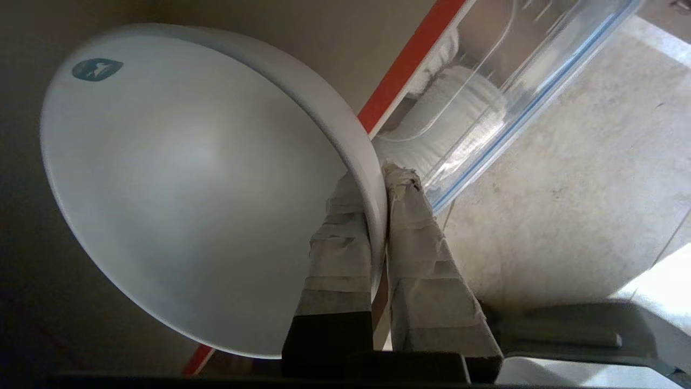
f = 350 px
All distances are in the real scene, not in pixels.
dist pixel (472, 60) to pixel (630, 277): 520 mm
distance between pixel (577, 107) and pixel (496, 33): 327 mm
pixel (630, 277) distance from viewpoint: 580 mm
